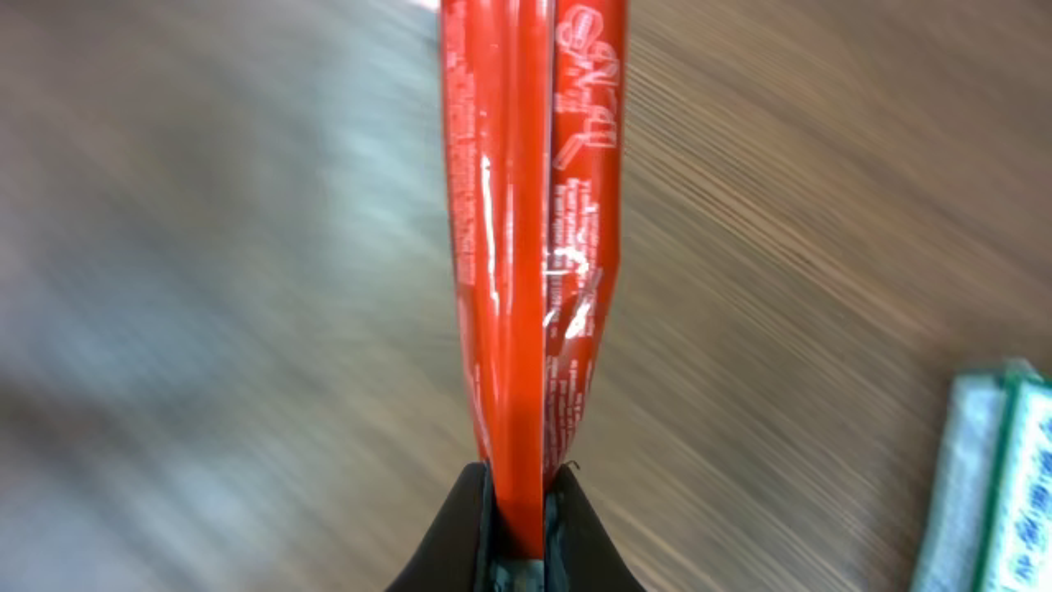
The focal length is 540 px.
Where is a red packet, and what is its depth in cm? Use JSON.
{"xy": [531, 50], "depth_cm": 7.1}
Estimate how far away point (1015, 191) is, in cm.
21.0
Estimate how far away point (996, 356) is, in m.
0.201
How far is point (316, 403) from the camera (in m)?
0.234
